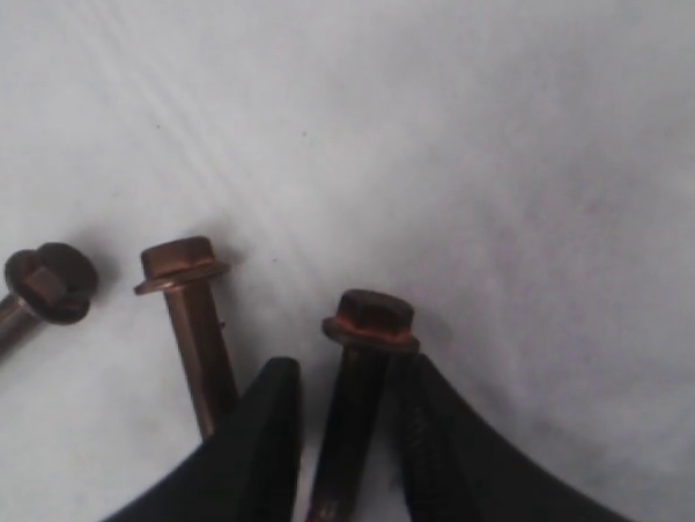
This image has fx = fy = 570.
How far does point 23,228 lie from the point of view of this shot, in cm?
Looks like 14.3 cm.
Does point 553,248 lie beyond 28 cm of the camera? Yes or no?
No.
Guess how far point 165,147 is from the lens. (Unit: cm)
13.7 cm or so.
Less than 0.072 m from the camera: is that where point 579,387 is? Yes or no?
No.
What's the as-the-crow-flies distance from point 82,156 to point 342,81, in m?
roughly 0.067 m
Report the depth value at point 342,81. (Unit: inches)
The camera is 5.1 in from point 342,81.
